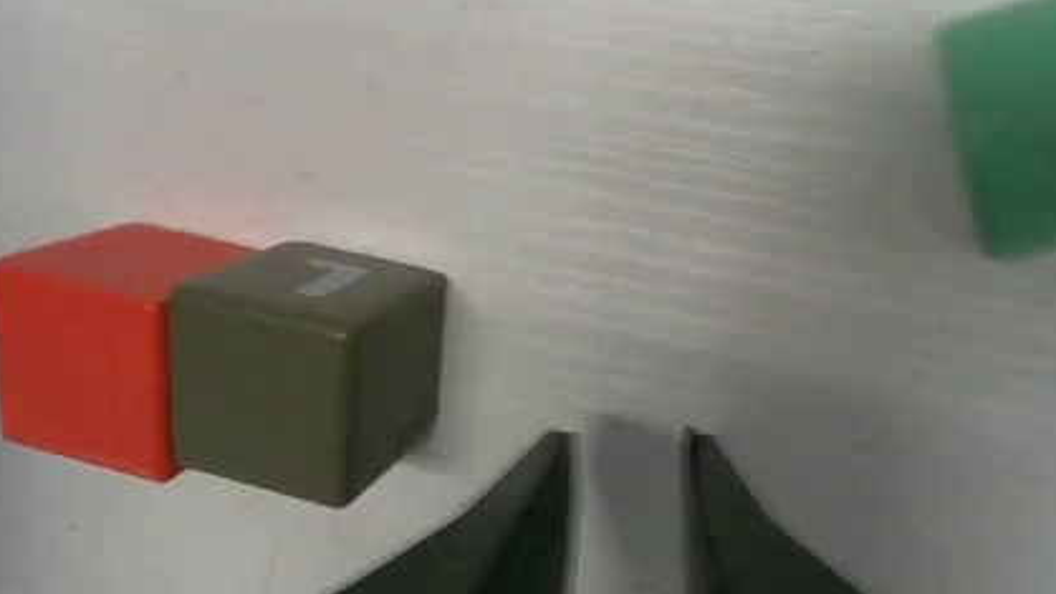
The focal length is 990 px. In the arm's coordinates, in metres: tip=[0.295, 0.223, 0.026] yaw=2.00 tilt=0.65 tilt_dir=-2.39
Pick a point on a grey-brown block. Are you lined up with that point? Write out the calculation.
Grey-brown block: at (306, 347)
Where the gripper would land if lowered vertically: (646, 434)
Offset right in the image ≈ -0.039 m
Offset up in the image ≈ 0.020 m
Image right, in the arm's axes = (cos(yaw), sin(yaw)) = (cos(2.00), sin(2.00)) = (-0.416, 0.909)
Image up, in the arm's axes = (-sin(yaw), cos(yaw)) = (-0.909, -0.416)
Move = offset right * image right + offset up * image up = -0.039 * (-0.416, 0.909) + 0.020 * (-0.909, -0.416) = (-0.002, -0.044) m
Target = tip + move = (0.295, 0.223) + (-0.002, -0.044) = (0.293, 0.179) m
Length of the move = sqrt((-0.002)^2 + (-0.044)^2) = 0.044 m
Lined up (within 0.02 m)? 0.044 >= 0.02, so no
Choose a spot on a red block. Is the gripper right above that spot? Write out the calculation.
Red block: at (77, 307)
Where the gripper would land if lowered vertically: (646, 434)
Offset right in the image ≈ -0.076 m
Offset up in the image ≈ 0.024 m
Image right, in the arm's axes = (cos(yaw), sin(yaw)) = (cos(2.00), sin(2.00)) = (-0.416, 0.909)
Image up, in the arm's axes = (-sin(yaw), cos(yaw)) = (-0.909, -0.416)
Move = offset right * image right + offset up * image up = -0.076 * (-0.416, 0.909) + 0.024 * (-0.909, -0.416) = (0.010, -0.079) m
Target = tip + move = (0.295, 0.223) + (0.010, -0.079) = (0.305, 0.144) m
Length of the move = sqrt(0.010^2 + (-0.079)^2) = 0.080 m
Lined up (within 0.02 m)? 0.080 >= 0.02, so no
